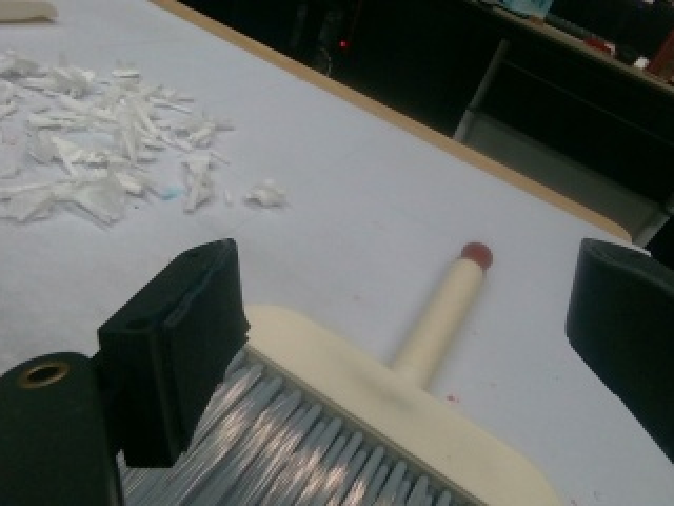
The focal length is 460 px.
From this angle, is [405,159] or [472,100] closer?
[405,159]

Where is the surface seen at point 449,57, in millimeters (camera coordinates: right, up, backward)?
(413, 712, -1641)

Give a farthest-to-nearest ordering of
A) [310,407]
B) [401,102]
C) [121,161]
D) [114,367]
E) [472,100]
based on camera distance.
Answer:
1. [401,102]
2. [472,100]
3. [121,161]
4. [310,407]
5. [114,367]

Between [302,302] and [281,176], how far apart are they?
4.92 inches

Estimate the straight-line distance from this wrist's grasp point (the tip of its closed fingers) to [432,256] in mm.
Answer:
211

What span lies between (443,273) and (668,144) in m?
1.493

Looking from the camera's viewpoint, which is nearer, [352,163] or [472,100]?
[352,163]

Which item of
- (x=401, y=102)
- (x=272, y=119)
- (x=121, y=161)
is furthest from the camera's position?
(x=401, y=102)

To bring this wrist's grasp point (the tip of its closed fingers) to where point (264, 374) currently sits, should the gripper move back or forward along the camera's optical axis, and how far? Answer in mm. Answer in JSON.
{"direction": "forward", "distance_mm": 79}

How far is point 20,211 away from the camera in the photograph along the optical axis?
241mm

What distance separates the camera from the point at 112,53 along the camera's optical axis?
1.364ft

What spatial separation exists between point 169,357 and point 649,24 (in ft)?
5.715

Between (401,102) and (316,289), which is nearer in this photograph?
(316,289)

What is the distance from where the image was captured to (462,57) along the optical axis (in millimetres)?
1611

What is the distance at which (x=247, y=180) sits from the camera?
0.323m

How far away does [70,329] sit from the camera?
199mm

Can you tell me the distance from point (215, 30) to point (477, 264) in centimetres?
48.0

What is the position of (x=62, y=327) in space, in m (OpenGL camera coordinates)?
(-0.114, -0.031, -0.198)

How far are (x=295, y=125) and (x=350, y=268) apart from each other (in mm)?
185

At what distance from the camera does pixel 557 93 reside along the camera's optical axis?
4.820 feet

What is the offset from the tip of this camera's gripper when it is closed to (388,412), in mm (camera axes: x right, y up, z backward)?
(4, -58, -72)

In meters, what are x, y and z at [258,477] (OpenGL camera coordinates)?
(-0.027, -0.078, -0.161)

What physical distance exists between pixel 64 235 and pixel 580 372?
29.7cm

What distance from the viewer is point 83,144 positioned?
0.299 meters

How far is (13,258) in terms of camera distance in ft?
0.718

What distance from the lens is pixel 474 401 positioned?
22.8cm

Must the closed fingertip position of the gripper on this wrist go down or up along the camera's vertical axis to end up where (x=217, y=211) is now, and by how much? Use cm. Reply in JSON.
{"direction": "up", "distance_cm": 3.2}
